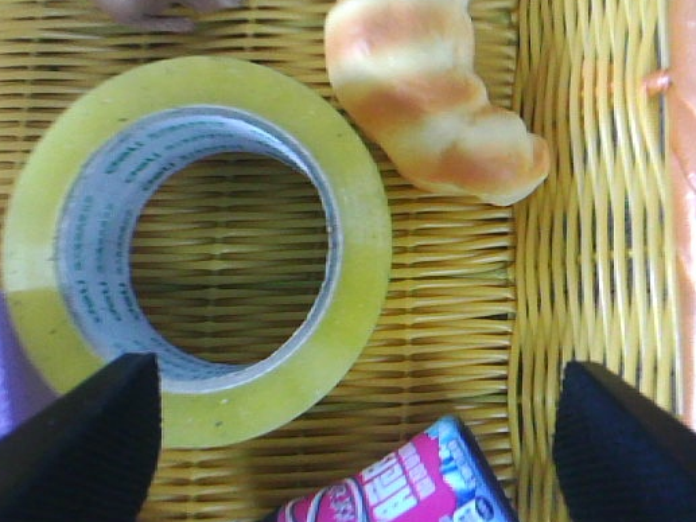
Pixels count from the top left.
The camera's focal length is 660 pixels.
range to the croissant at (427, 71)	0.20 m.
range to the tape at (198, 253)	0.24 m.
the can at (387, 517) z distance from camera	0.19 m.
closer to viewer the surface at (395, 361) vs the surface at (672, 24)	The surface at (672, 24).
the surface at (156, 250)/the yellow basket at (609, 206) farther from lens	The surface at (156, 250).
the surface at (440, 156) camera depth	0.21 m.
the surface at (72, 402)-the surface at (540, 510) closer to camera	The surface at (72, 402).
